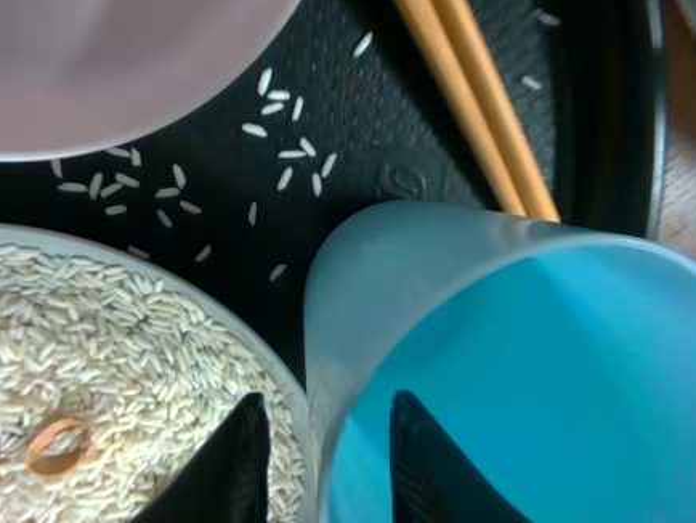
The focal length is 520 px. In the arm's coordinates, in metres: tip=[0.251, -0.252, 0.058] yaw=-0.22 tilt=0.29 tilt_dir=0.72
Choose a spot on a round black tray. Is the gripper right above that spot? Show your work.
Round black tray: pixel (376, 119)
Spot straight below the gripper: (292, 299)
Gap right in the image ≈ 0.024 m
Gap up in the image ≈ 0.054 m
Image right, in the arm's axes = (cos(yaw), sin(yaw)) = (cos(-0.22), sin(-0.22)) = (0.976, -0.218)
Image up, in the arm's axes = (-sin(yaw), cos(yaw)) = (0.218, 0.976)
Move = gap right × image right + gap up × image up = 0.024 × (0.976, -0.218) + 0.054 × (0.218, 0.976) = (0.035, 0.047) m
Goal = tip + move = (0.251, -0.252) + (0.035, 0.047) = (0.286, -0.205) m
Length of the move = √(0.035² + 0.047²) = 0.059 m
Lined up (within 0.02 m)? 0.059 ≥ 0.02, so no
